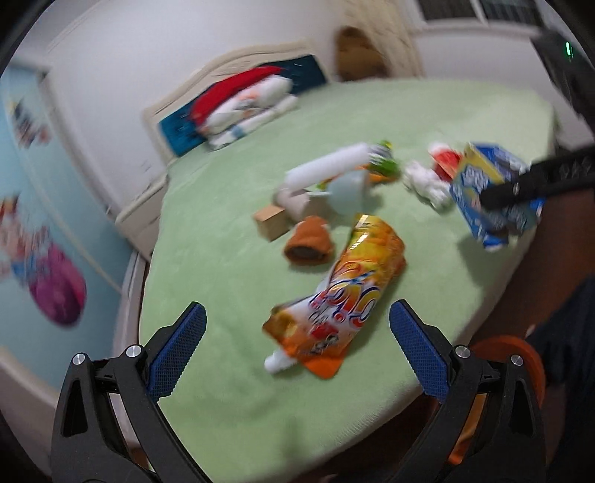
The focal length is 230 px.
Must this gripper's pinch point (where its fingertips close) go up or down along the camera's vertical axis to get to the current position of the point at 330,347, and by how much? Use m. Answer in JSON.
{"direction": "down", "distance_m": 0.053}

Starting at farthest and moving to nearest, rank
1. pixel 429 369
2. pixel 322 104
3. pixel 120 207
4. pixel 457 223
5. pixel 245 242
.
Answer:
pixel 120 207 → pixel 322 104 → pixel 245 242 → pixel 457 223 → pixel 429 369

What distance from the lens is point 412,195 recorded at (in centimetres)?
27.3

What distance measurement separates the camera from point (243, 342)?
21.2 centimetres

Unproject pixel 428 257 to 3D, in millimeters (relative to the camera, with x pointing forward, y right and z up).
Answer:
(204, 129, -16)

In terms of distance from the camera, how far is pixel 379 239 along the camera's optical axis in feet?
0.622

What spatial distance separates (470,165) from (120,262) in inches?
74.01

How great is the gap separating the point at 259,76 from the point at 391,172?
142.8cm

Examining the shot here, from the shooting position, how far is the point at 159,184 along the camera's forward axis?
1.443m

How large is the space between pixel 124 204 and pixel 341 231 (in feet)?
7.036

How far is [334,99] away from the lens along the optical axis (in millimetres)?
1186

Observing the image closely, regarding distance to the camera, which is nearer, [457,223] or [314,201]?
[457,223]

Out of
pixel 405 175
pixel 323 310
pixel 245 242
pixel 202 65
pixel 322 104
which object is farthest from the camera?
pixel 202 65

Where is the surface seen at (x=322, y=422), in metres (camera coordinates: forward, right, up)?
(0.148, 0.019, -0.153)

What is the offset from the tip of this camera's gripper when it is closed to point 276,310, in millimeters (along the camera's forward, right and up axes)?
(48, -18, -21)

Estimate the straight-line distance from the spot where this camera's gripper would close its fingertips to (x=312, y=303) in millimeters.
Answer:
46

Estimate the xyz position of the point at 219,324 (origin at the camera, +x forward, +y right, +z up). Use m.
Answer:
(0.234, -0.090, -0.093)

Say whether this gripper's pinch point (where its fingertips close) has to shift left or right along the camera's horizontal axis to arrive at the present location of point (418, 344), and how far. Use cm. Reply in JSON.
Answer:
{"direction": "right", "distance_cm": 4.8}

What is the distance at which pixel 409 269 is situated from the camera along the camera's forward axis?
0.673ft

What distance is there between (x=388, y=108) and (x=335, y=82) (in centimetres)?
177.3

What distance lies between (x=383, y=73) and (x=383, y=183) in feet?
7.580

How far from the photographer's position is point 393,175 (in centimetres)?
32.1

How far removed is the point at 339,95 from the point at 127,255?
1.958 m

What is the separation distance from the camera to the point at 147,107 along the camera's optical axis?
1354mm

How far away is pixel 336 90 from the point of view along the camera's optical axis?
151.1 cm

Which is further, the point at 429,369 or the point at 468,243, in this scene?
the point at 468,243
